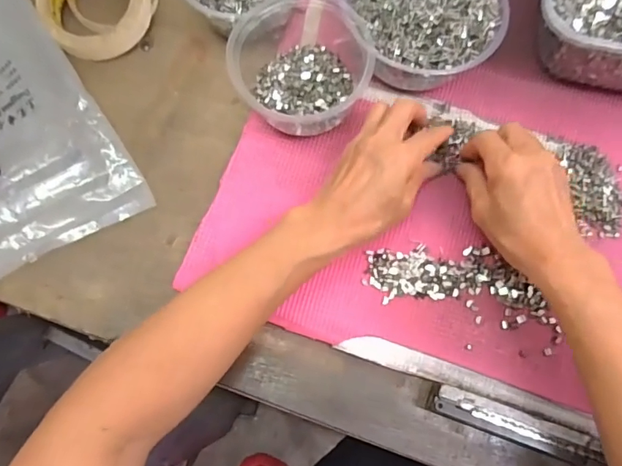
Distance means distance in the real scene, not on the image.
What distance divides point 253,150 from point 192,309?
165mm

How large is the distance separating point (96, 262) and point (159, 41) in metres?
0.224

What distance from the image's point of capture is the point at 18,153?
438mm

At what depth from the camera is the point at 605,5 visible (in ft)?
1.308

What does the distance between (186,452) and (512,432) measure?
2.184 ft

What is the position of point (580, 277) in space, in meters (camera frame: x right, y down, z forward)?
(0.181, 0.031, 0.311)

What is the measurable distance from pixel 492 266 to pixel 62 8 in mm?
464

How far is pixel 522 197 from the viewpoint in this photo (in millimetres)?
331

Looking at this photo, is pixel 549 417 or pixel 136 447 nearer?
pixel 136 447

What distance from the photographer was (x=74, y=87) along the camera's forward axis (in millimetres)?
445

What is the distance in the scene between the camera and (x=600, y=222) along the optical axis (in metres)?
0.397

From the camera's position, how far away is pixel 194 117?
45.3 centimetres

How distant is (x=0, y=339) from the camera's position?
80.4cm

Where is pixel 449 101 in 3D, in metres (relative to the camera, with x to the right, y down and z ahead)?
(0.128, -0.118, 0.443)

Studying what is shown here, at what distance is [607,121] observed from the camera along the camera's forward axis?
0.432 metres

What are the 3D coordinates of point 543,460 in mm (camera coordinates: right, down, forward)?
(181, 177, 349)

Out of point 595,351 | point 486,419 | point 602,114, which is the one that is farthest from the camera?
point 602,114

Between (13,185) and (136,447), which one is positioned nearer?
(136,447)

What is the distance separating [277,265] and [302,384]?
4.36 inches

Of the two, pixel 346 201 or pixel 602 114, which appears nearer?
pixel 346 201

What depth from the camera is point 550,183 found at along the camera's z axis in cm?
33.6

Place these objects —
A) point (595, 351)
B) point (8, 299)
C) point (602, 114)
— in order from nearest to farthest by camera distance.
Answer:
point (595, 351) → point (8, 299) → point (602, 114)

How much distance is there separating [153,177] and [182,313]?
162mm
